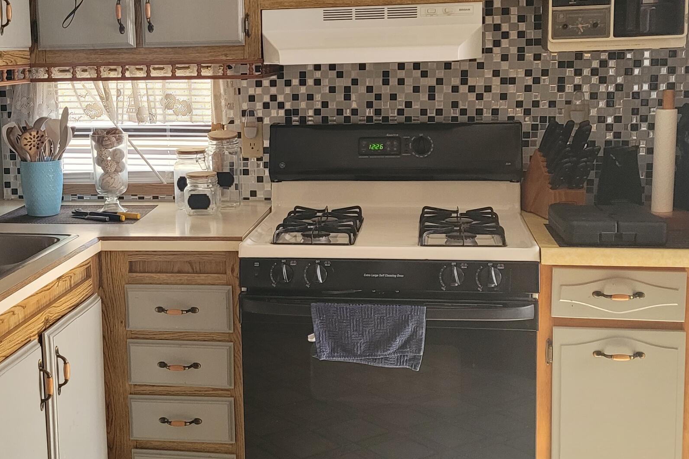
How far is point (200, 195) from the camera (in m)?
3.024
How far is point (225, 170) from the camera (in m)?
3.109
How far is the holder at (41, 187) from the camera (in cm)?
308.7
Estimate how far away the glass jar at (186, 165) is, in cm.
317.8
